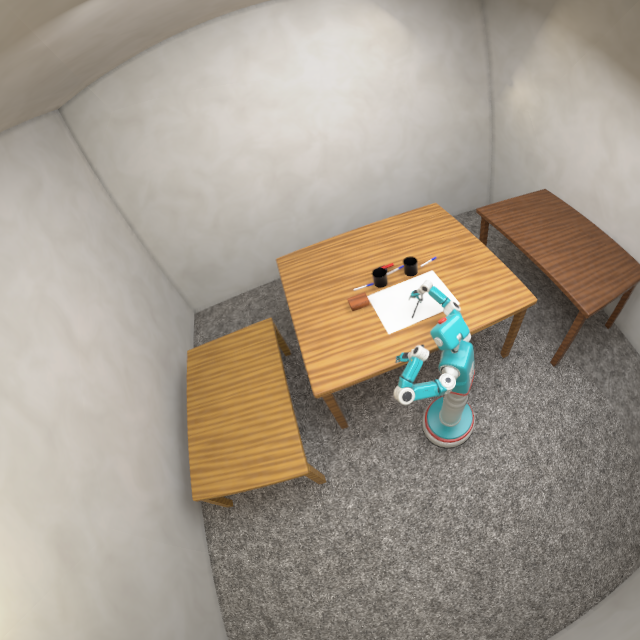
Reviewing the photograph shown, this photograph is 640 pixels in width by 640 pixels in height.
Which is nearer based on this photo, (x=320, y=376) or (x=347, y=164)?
(x=320, y=376)

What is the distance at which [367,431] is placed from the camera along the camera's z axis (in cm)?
224.7

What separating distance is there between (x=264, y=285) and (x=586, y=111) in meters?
3.876

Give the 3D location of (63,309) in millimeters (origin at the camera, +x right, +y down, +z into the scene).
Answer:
(-1626, -67, 1481)

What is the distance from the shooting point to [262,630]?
137.5 centimetres

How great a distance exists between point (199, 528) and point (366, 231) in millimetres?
2852

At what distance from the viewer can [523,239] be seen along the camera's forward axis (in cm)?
203.3

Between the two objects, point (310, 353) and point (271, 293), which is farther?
point (271, 293)

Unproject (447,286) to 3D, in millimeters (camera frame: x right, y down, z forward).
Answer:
(869, -228, 1971)

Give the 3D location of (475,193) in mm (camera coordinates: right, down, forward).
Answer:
(2026, -1648, 3435)

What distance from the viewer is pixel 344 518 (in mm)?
1861

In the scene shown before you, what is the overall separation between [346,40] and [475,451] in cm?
352.1

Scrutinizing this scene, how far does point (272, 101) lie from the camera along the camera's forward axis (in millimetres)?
2216

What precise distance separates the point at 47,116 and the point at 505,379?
4.401 metres

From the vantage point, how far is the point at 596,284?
1.585 m

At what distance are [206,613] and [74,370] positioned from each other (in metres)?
1.901

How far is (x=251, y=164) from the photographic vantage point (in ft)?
8.543

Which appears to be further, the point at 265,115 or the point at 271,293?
the point at 271,293

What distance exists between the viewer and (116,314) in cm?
207.0

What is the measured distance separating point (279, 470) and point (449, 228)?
2.238 metres

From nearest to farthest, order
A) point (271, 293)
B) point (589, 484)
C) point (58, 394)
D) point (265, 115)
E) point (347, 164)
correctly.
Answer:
point (58, 394) → point (589, 484) → point (265, 115) → point (347, 164) → point (271, 293)

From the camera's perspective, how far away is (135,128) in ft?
6.568

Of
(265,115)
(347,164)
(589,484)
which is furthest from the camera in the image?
(347,164)
